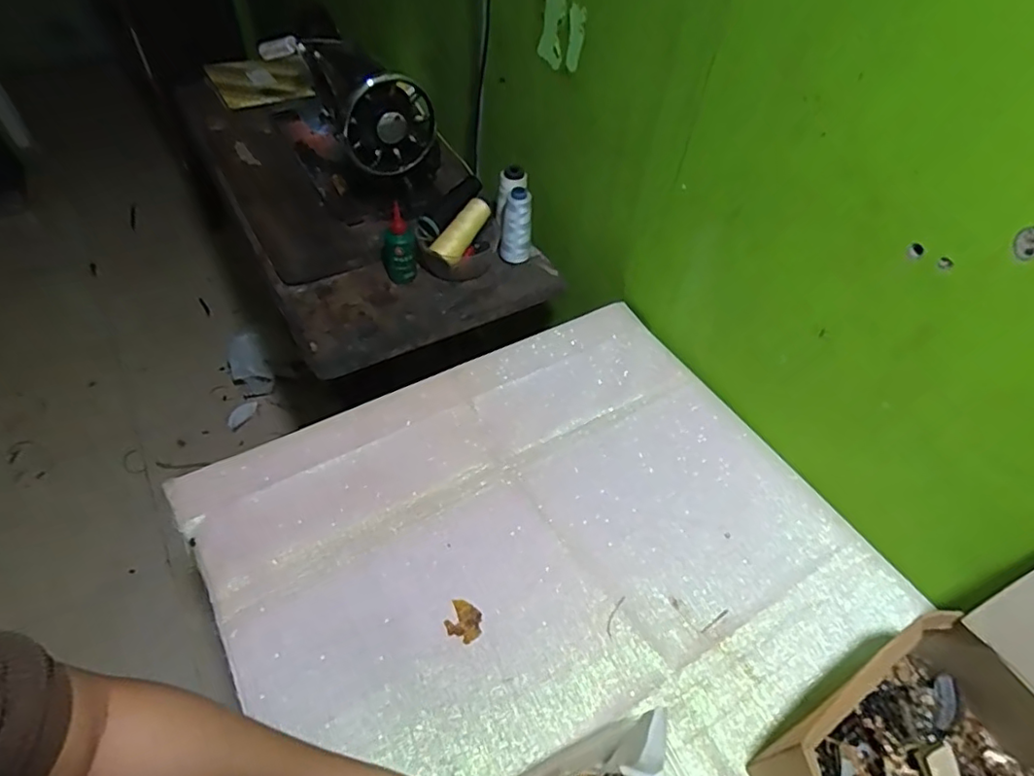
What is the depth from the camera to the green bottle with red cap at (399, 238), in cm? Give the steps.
Edge pixels: (394, 202), (400, 284)
Actual size parallel to the image plane ≈ 11.8 cm
Size in pixels = sqrt((400 - 394)^2 + (284 - 202)^2) = 82 px
Focal length ≈ 590 px
Depth = focal length * actual size / size in pixels = 590 * 11.8 / 82 = 84.9 cm
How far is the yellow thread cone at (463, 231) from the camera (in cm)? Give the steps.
Edge pixels: (484, 200), (441, 258)
Actual size parallel to the image plane ≈ 10.5 cm
Size in pixels = sqrt((484 - 441)^2 + (258 - 200)^2) = 72 px
Depth = focal length * actual size / size in pixels = 590 * 10.5 / 72 = 86.0 cm
